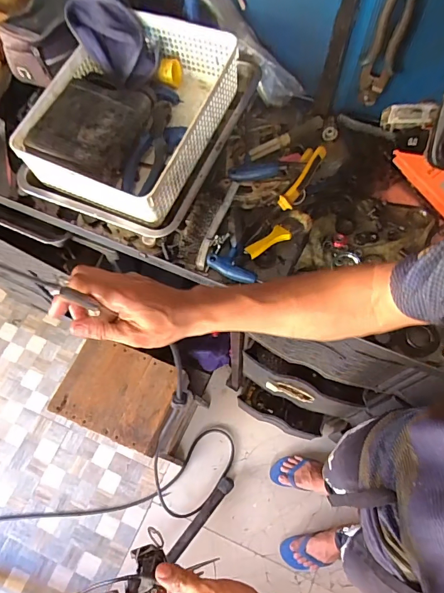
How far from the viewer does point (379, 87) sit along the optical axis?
27.72 inches

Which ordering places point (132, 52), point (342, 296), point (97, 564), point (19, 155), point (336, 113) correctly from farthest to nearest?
point (97, 564) → point (336, 113) → point (132, 52) → point (19, 155) → point (342, 296)

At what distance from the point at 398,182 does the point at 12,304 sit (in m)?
1.497

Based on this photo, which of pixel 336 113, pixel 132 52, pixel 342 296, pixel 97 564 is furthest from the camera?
pixel 97 564

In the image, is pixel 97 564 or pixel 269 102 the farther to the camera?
pixel 97 564

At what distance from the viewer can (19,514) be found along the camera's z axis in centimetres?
123.3

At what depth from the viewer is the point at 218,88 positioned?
2.082ft

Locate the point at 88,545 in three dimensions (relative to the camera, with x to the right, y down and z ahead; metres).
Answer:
(-0.449, 0.837, 1.181)

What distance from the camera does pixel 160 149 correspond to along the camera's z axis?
0.652 metres

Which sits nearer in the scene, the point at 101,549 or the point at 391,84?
the point at 391,84

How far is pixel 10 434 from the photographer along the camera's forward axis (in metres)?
1.356

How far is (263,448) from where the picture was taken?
1305mm

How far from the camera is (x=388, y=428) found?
1.833ft

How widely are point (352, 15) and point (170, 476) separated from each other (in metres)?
1.280

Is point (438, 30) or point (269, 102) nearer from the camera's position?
point (438, 30)

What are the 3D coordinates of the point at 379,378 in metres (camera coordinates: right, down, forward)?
(0.314, 0.168, 0.739)

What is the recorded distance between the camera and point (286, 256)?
0.677 meters

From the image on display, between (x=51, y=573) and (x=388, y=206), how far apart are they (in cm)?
142.4

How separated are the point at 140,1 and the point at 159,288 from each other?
62.3cm

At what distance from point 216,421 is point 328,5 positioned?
1.162 metres

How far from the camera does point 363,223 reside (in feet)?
2.274

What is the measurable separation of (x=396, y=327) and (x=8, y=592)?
1.458 meters

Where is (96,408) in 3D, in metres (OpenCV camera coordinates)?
(-0.344, 0.315, 1.023)
